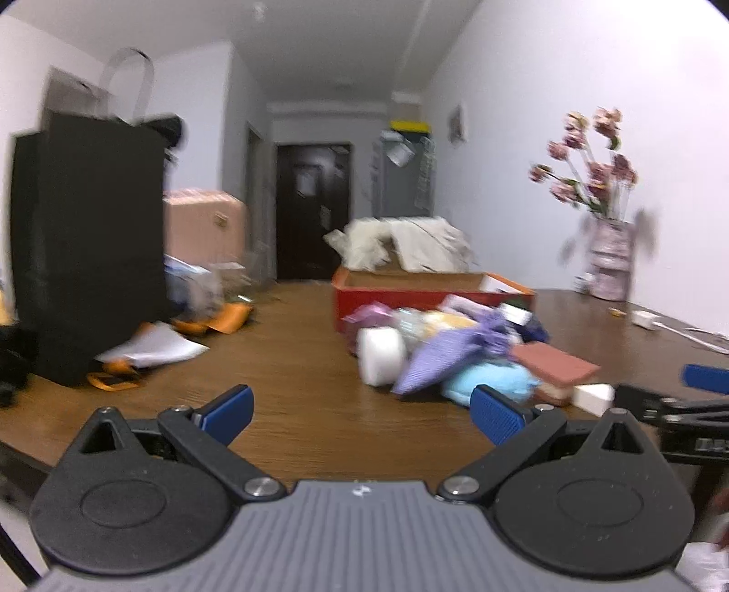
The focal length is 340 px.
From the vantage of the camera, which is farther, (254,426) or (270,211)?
(270,211)

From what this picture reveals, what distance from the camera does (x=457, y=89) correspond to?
2.246 metres

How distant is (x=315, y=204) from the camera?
4.830 meters

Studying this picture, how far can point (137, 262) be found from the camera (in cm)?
41.1

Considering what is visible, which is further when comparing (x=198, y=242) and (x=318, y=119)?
(x=318, y=119)

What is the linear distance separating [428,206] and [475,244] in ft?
4.051

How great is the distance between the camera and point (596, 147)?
0.884m

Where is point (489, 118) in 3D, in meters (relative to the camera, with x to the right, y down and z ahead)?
(0.772, -1.143, 1.759)

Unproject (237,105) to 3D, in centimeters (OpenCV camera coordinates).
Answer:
(-126.6, -200.1, 283.6)

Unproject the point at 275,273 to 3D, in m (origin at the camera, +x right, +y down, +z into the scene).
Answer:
(-1.320, -0.470, 4.986)

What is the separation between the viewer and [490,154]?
71.74 inches

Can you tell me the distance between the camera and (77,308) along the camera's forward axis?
29.6cm

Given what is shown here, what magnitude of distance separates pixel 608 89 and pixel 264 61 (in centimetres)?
332.8

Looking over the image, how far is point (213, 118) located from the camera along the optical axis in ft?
8.135

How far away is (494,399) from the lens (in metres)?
0.120

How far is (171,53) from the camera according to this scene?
2.213 meters

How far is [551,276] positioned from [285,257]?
4202 millimetres

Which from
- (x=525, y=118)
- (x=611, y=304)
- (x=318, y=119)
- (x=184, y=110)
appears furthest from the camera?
(x=318, y=119)

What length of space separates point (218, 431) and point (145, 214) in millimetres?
446

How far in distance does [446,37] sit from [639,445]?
3115 mm

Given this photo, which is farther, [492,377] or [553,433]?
[492,377]

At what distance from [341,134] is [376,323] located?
4.914 m

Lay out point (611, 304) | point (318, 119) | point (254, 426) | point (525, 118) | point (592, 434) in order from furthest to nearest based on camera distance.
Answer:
point (318, 119) > point (525, 118) > point (611, 304) > point (254, 426) > point (592, 434)
